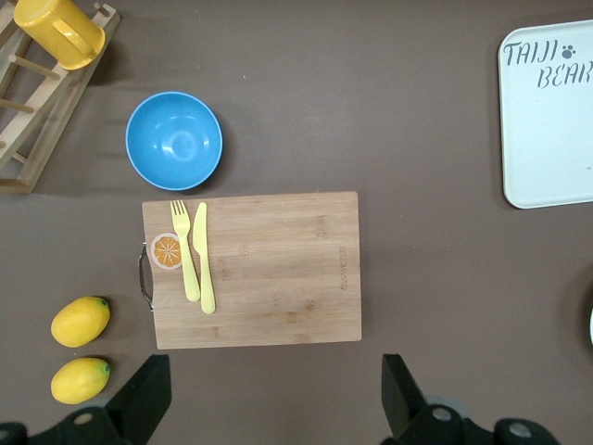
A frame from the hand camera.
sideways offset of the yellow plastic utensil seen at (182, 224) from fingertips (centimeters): left by 17
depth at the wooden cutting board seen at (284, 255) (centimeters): 55
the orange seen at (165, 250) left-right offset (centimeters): left by 20
